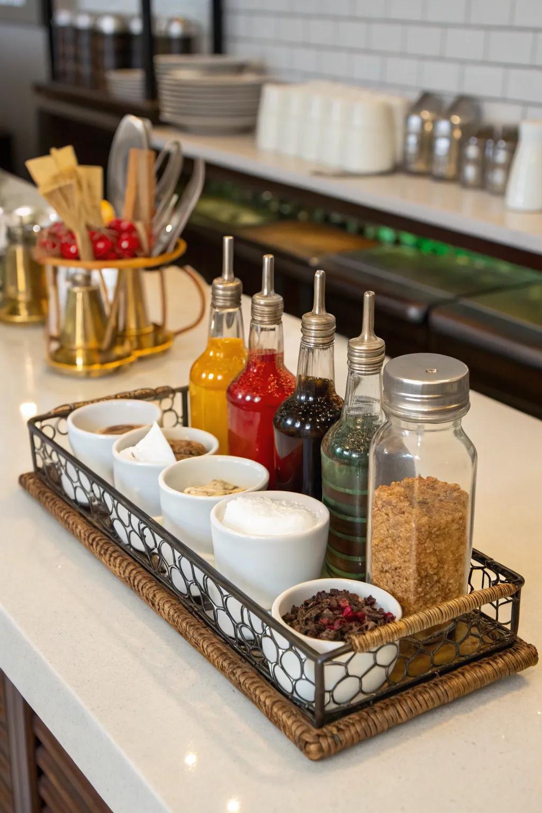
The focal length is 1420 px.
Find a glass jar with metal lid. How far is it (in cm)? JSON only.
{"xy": [421, 482], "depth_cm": 106.4}
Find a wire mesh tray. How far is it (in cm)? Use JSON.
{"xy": [256, 626], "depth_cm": 108.2}
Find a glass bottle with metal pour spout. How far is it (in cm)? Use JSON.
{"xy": [353, 450], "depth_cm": 110.8}
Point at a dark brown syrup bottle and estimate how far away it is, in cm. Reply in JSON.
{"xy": [309, 404], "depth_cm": 116.1}
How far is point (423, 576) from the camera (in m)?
1.064
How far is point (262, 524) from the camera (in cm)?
109.2
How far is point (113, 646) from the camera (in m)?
1.117
